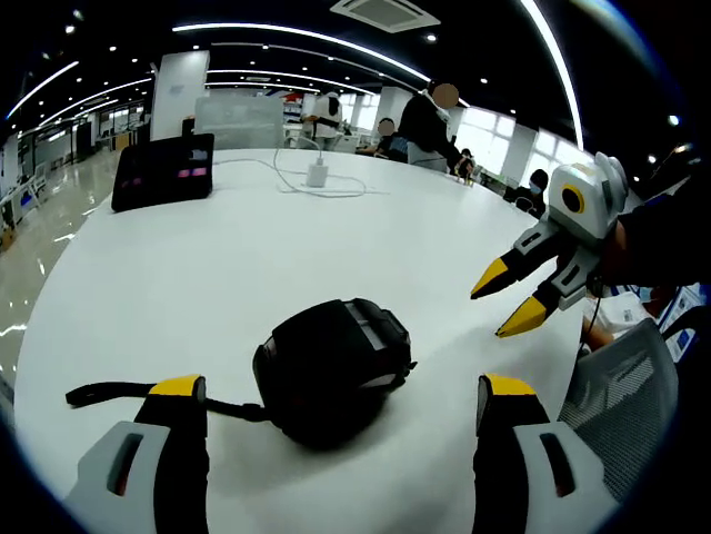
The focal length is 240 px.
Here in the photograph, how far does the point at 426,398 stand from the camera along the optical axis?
164 mm

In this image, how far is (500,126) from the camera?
386.7 centimetres

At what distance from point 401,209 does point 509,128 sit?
18.479 ft

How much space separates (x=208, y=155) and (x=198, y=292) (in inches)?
13.21

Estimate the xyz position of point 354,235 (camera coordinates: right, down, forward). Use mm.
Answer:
(8, -57, 369)

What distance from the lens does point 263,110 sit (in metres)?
0.90

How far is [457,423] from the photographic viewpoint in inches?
5.77

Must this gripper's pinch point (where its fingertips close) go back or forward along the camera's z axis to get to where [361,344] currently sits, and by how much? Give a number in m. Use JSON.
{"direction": "back", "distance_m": 0.019}

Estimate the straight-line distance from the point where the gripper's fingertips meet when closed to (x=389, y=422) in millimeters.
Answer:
63

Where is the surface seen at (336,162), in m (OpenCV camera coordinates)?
(-0.055, -0.424, 0.854)

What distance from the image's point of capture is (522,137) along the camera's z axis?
11.372 feet

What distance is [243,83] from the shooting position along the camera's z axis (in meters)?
4.19

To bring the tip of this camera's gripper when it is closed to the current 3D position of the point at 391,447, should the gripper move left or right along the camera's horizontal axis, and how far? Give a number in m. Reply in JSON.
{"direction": "right", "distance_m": 0.025}

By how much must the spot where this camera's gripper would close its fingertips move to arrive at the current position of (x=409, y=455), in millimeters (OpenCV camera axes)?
(38, 69, 7)

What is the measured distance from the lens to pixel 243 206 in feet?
1.25

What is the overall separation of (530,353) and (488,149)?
5.97m

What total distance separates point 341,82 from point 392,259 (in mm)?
6813

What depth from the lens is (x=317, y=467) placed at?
0.11m

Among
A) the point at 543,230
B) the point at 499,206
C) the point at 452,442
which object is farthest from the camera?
the point at 499,206

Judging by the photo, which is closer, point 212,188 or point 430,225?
point 212,188

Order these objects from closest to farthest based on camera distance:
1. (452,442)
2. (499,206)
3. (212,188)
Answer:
(452,442)
(212,188)
(499,206)

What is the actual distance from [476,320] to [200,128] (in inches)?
47.09

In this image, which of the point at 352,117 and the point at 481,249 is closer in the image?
the point at 481,249

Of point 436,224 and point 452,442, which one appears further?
point 436,224

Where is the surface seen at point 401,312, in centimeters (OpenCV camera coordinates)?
(5.5, 4.4, 24.6)

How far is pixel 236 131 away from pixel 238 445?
1.17m

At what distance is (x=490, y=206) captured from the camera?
960mm
